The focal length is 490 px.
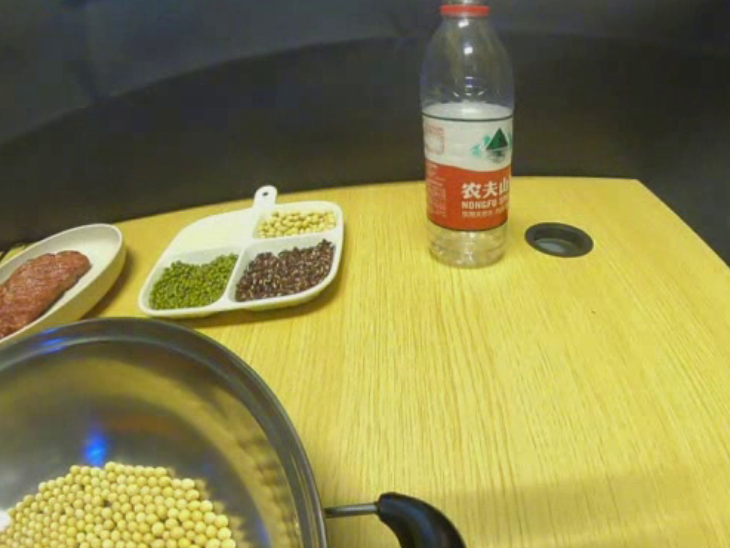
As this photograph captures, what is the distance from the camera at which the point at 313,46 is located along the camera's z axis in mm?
400

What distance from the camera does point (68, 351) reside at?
200 mm

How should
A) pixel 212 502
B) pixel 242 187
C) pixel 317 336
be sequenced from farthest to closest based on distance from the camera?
pixel 242 187
pixel 317 336
pixel 212 502

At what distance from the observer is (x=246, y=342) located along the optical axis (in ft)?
0.981

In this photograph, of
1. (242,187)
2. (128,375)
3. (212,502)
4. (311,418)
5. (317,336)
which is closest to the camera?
(212,502)

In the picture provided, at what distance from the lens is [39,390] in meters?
0.201

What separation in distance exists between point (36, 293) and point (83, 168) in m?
0.191

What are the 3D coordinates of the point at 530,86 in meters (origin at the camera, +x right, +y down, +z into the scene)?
(0.153, -0.211, 0.407)

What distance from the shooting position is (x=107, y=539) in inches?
6.30

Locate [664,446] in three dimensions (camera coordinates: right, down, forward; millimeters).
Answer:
(145, 86, 182)

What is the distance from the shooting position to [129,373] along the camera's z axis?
0.656 feet

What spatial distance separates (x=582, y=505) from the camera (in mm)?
165

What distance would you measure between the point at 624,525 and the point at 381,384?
0.148m

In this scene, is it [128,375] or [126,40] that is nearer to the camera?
[128,375]

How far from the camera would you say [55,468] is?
0.648 feet

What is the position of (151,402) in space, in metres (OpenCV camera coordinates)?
(-0.101, 0.064, 0.200)

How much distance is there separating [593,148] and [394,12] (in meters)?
0.245

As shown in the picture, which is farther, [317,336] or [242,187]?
[242,187]

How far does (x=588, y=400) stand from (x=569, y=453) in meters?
0.039

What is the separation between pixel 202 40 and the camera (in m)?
0.394

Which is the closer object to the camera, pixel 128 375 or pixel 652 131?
pixel 128 375

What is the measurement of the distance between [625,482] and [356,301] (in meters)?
0.210

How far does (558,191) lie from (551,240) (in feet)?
0.358
